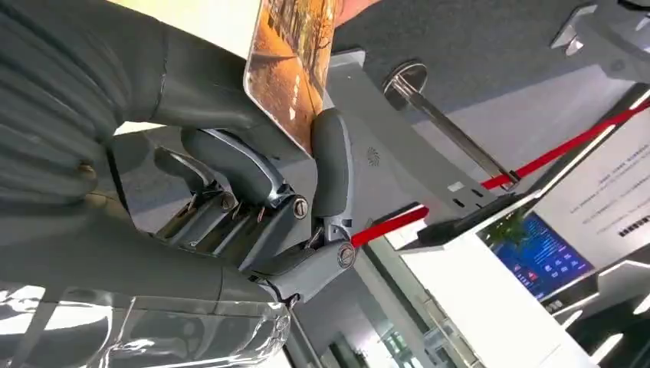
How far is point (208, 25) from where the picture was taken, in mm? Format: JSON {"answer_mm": 448}
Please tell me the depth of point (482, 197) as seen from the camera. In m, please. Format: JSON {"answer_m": 1.083}
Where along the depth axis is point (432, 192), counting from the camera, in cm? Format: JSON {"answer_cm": 113.7}
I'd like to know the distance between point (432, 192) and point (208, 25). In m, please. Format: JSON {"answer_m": 0.899}
